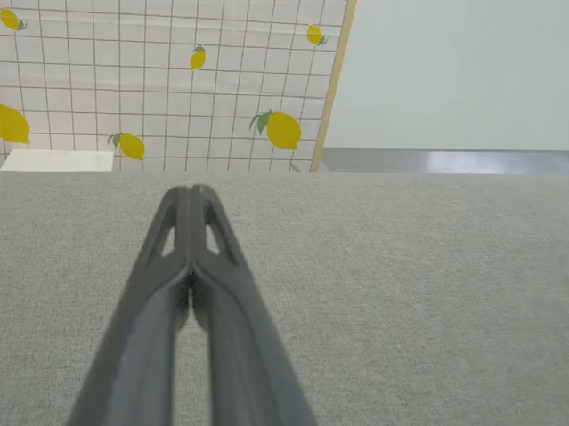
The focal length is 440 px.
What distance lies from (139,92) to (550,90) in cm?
114.4

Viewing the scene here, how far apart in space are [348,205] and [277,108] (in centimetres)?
57.8

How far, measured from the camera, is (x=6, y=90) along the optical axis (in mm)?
747

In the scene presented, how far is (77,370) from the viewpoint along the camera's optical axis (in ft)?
0.716

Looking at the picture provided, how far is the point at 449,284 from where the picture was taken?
1.125 ft

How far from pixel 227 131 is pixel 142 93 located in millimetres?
204

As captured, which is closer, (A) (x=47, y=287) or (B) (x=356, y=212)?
(A) (x=47, y=287)

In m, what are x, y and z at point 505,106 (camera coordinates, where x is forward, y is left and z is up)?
(1.344, -0.596, 0.301)

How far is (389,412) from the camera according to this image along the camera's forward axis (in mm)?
245

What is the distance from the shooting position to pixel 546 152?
1497mm

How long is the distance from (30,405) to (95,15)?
736mm

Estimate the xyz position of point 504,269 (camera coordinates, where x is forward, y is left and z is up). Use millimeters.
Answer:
(374, -159, -40)

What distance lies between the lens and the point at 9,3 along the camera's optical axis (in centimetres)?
66.2

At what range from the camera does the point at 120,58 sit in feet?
2.573

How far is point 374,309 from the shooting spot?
0.303 meters

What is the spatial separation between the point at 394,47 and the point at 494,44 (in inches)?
10.78

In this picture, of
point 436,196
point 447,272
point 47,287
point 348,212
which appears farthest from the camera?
point 436,196

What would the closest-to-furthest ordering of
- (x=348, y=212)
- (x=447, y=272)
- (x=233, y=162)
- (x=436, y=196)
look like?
(x=447, y=272) → (x=348, y=212) → (x=436, y=196) → (x=233, y=162)

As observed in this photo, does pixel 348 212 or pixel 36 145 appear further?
pixel 36 145

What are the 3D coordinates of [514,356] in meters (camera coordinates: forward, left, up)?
(0.296, -0.130, -0.082)

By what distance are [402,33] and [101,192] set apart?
975mm

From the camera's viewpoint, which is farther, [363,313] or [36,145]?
[36,145]

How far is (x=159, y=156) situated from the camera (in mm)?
930
